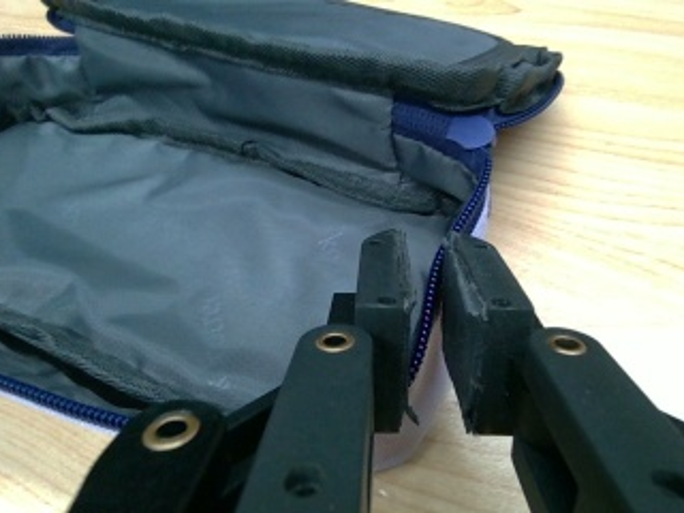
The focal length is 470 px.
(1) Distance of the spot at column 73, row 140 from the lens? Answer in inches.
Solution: approx. 8.0 inches
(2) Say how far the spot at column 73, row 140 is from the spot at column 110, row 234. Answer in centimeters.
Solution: approx. 6.0 centimeters
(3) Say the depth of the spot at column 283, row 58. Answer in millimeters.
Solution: approx. 142 millimeters
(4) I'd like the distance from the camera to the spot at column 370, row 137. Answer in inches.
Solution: approx. 5.6 inches
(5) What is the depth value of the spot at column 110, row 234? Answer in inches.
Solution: approx. 6.7 inches
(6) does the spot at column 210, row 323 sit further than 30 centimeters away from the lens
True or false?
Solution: false
